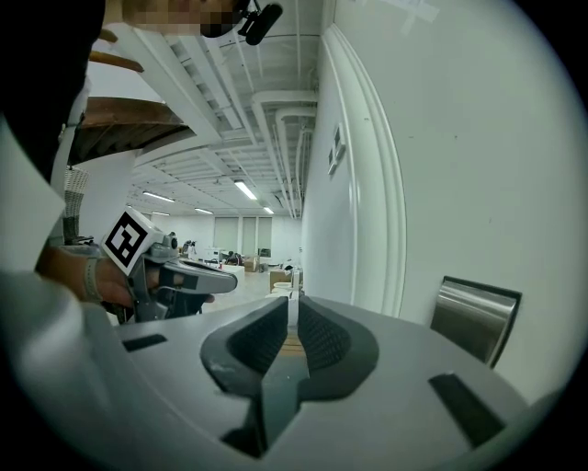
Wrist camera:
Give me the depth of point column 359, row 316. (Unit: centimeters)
7 cm

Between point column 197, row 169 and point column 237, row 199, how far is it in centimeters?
125 cm

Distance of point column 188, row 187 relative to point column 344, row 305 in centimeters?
371 cm

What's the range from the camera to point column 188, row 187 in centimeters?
267 cm

